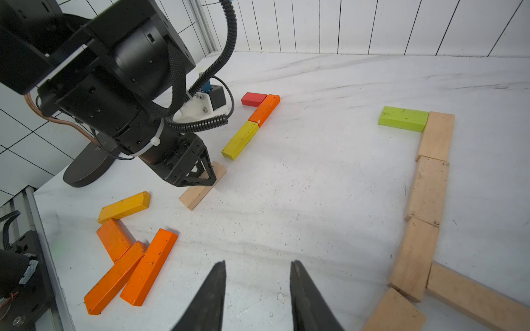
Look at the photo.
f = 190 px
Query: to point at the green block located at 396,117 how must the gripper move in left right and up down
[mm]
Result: Right: 219 mm, then up: 18 mm
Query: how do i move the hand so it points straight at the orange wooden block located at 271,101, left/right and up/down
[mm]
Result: Right: 27 mm, then up: 21 mm
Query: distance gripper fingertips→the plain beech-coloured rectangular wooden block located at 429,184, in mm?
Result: Approx. 243 mm
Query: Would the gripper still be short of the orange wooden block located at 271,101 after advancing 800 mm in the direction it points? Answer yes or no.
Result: No
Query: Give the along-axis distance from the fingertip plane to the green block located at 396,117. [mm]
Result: Approx. 234 mm
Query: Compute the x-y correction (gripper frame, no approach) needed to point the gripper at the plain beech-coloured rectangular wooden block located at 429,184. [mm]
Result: Right: 204 mm, then down: 31 mm
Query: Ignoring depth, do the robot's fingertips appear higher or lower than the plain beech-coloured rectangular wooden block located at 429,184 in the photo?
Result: Lower
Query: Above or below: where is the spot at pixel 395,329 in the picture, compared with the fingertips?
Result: Below
